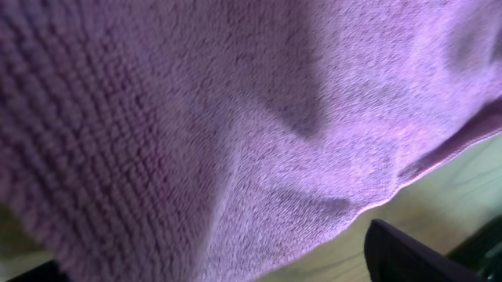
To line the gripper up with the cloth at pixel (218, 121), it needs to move 0.012 metres to the left.
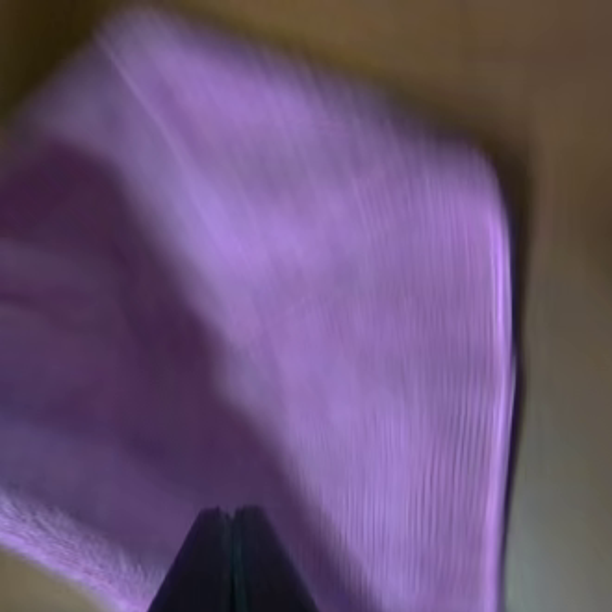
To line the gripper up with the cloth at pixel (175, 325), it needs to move 0.020 metres to the left.
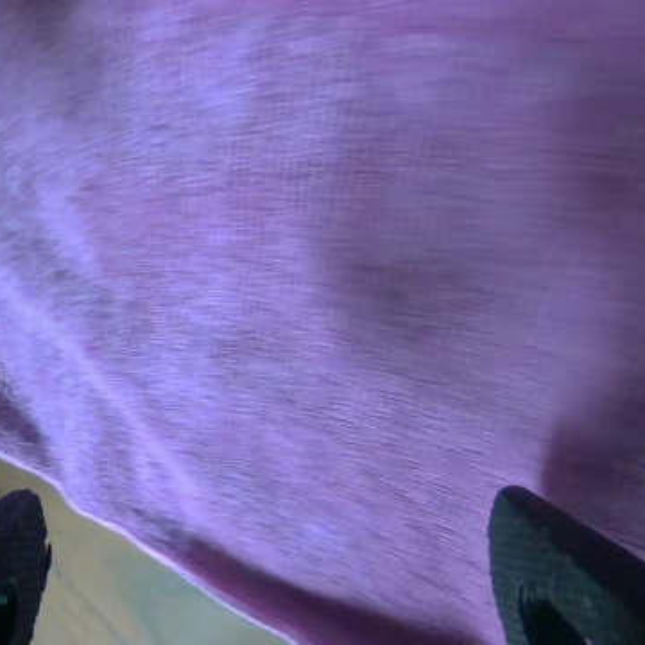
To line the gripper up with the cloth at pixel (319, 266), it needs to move 0.012 metres to the right.
